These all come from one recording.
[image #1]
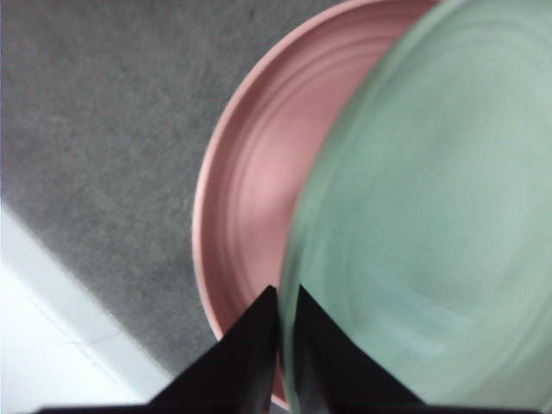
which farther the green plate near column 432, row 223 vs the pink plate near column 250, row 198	the pink plate
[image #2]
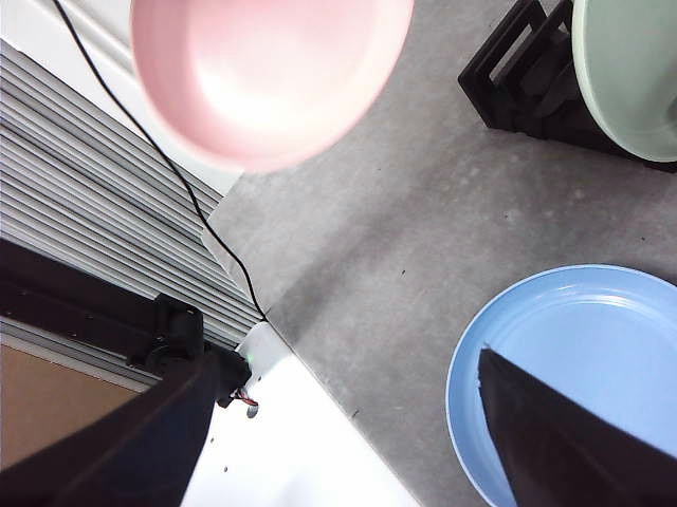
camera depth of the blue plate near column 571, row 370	361 mm
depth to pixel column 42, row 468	72 mm
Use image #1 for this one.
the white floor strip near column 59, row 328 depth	186 mm
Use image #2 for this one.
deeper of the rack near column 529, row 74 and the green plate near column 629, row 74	the rack
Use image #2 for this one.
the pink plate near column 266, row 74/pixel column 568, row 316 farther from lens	pixel column 568, row 316
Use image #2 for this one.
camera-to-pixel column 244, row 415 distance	574 mm
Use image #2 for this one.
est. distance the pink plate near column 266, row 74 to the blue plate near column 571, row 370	308 mm
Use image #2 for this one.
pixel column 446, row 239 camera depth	511 mm
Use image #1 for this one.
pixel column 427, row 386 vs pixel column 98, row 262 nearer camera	pixel column 427, row 386
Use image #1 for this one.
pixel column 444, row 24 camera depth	117 mm
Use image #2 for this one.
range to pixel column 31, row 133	1253 mm
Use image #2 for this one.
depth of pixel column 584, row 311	375 mm
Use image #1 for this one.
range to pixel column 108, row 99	175 mm
